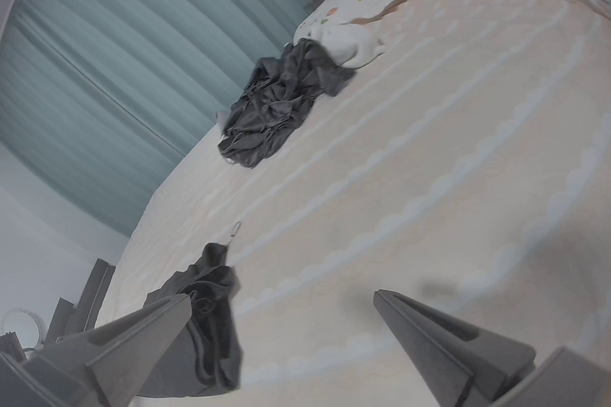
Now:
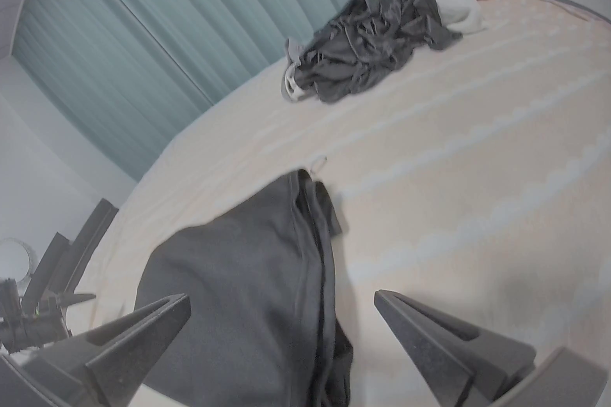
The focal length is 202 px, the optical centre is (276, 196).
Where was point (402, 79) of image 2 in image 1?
[297, 138]
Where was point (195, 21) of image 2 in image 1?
[153, 82]
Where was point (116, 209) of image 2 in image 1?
[112, 267]
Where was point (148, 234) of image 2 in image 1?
[141, 291]
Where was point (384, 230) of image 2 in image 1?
[260, 279]
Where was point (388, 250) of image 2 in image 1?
[261, 292]
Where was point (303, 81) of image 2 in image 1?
[227, 154]
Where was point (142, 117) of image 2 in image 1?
[122, 177]
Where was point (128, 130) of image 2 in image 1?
[111, 190]
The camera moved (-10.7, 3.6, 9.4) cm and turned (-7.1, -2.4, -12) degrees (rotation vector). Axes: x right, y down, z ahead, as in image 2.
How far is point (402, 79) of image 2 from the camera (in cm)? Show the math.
Same point in image 1: (297, 138)
Lens distortion: too large to triangulate
Depth by eye ≈ 24.5 cm
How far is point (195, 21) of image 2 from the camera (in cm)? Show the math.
Same point in image 1: (153, 82)
Lens distortion: too large to triangulate
Depth by eye ≈ 111.4 cm
